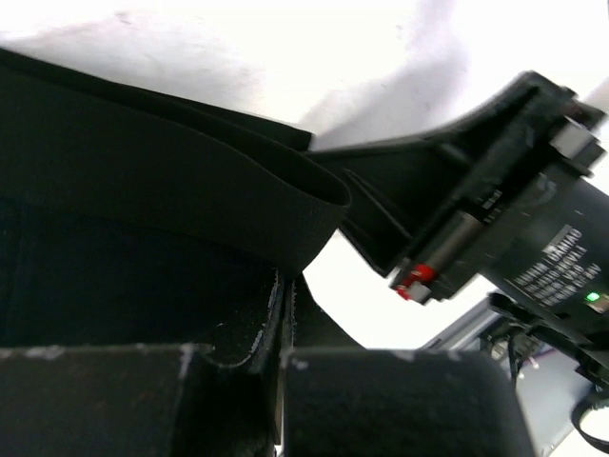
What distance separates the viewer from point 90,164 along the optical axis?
0.146m

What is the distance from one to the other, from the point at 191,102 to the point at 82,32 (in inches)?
1.91

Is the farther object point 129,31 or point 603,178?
point 603,178

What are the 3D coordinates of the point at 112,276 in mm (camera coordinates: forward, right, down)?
(156, -79, 18)

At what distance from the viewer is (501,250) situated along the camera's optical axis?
0.452ft

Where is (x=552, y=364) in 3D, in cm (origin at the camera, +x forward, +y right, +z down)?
(55.1, 37.3, 19.6)

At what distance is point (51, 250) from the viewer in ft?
0.490

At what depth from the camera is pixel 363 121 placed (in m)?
0.229

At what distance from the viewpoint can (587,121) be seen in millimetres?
126

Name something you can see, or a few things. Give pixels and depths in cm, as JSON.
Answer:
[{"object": "waistband", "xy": [190, 190], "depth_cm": 15.5}]

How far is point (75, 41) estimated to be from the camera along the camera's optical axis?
0.475 feet

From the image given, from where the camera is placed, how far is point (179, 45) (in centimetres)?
16.4

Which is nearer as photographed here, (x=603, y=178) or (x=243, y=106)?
(x=243, y=106)

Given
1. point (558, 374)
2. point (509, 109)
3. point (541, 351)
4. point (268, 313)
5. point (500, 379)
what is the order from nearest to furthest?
point (500, 379), point (268, 313), point (509, 109), point (541, 351), point (558, 374)

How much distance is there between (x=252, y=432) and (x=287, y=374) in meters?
0.038

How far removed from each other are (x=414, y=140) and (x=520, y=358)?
0.441 m

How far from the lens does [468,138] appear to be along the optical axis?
0.466 ft

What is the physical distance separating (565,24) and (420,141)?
0.814 ft
